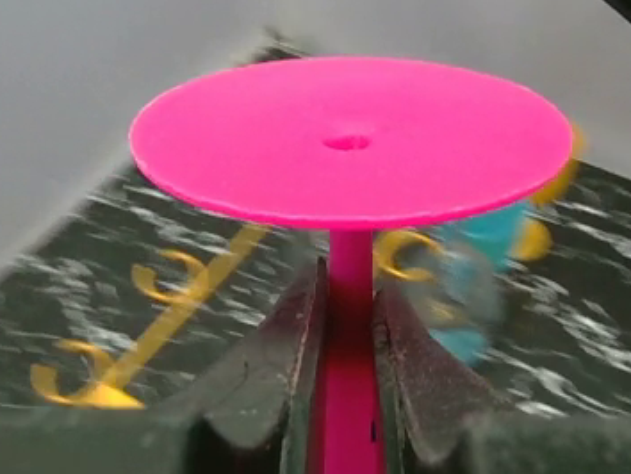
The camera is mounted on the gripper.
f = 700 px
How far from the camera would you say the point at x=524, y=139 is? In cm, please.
11.6 cm
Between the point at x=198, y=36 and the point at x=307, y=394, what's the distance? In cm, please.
96.7 cm
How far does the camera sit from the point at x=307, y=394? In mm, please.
94 mm
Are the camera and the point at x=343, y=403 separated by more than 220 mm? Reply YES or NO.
NO
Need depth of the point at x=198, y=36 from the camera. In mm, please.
996 mm
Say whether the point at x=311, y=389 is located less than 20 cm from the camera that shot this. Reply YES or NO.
YES
